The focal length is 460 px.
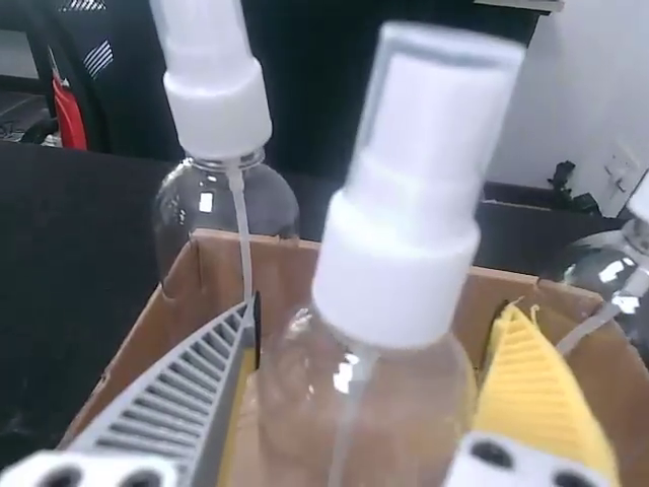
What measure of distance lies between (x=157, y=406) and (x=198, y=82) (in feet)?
0.219

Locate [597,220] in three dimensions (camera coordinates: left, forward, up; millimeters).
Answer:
(-194, 315, 11)

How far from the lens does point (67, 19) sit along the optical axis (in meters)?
0.516

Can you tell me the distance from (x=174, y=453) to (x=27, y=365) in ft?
0.474

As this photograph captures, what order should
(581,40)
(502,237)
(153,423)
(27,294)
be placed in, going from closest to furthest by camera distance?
(153,423), (27,294), (502,237), (581,40)

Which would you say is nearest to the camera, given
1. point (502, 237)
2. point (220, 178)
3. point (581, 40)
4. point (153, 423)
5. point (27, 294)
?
point (153, 423)

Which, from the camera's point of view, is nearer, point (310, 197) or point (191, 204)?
point (191, 204)

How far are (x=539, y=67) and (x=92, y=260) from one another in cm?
143.9

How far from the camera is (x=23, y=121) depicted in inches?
71.52

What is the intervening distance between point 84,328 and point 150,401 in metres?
0.140

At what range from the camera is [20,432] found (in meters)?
0.166

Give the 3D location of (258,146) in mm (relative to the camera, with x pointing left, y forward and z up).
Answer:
(13, 114, 22)

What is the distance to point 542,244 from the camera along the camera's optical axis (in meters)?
0.292

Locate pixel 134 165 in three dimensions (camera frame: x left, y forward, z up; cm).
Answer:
(12.6, 32.8, 5.0)

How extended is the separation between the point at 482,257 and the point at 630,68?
1.332 m

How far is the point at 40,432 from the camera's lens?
166mm

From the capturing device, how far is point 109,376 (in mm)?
127

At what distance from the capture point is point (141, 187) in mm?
307

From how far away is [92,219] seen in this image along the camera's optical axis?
0.274 meters

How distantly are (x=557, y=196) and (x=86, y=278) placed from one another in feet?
5.136

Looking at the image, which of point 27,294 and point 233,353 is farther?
point 27,294

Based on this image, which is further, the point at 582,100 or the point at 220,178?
the point at 582,100

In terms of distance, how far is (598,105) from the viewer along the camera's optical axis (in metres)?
1.343
